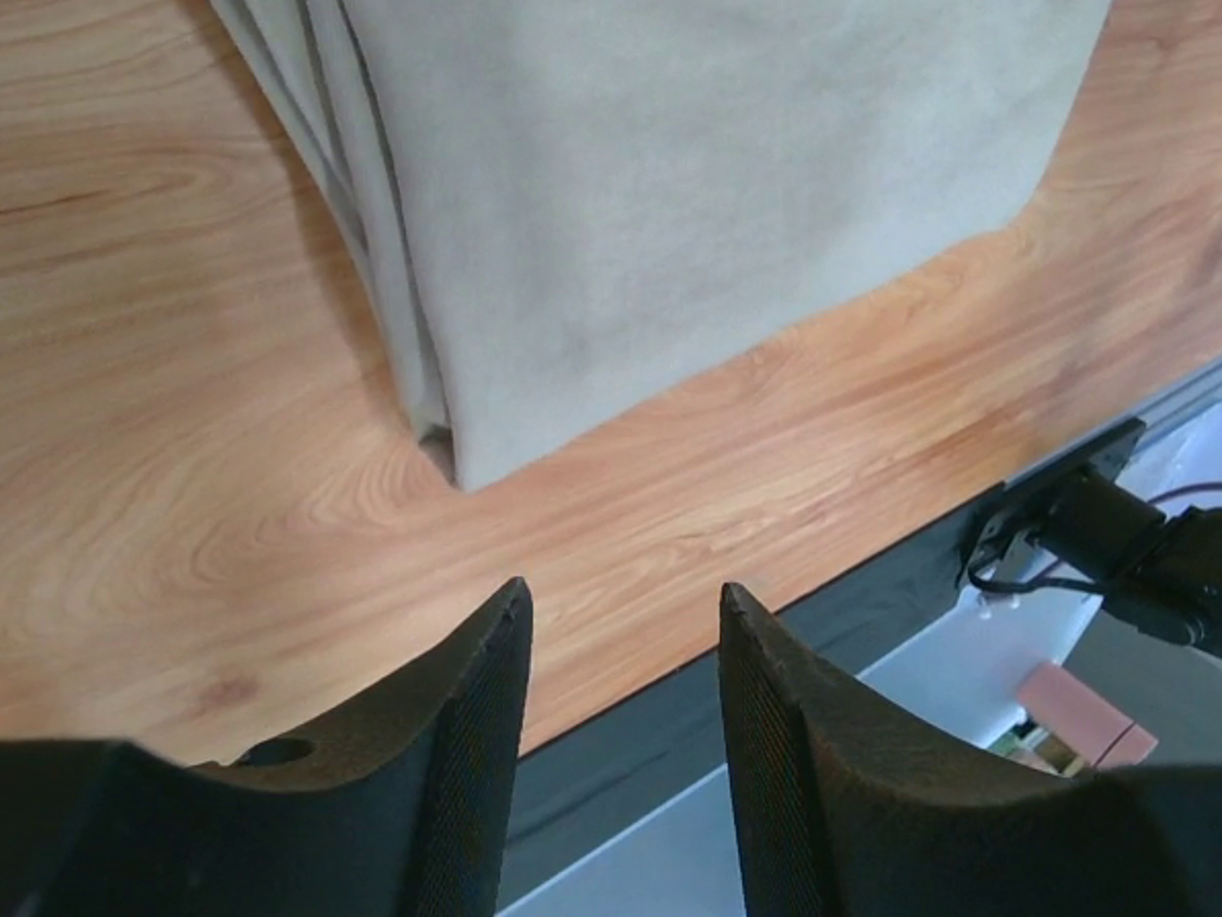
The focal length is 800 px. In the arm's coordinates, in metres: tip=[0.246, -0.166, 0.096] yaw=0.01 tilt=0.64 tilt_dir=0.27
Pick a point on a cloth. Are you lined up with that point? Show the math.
Cloth: pixel (589, 193)
Spot straight below the gripper: (474, 443)
Gap right in the picture ≈ 0.035 m
Gap up in the picture ≈ 0.050 m
Picture right, in the arm's axes = (cos(yaw), sin(yaw)) = (cos(0.01), sin(0.01)) = (1.000, 0.010)
Picture up, in the arm's axes = (-sin(yaw), cos(yaw)) = (-0.010, 1.000)
Move = gap right × picture right + gap up × picture up = 0.035 × (1.000, 0.010) + 0.050 × (-0.010, 1.000) = (0.035, 0.050) m
New position = tip + move = (0.246, -0.166) + (0.035, 0.050) = (0.281, -0.116) m
Distance to move = √(0.035² + 0.050²) = 0.061 m
Lined up (within 0.02 m)? 0.061 ≥ 0.02, so no
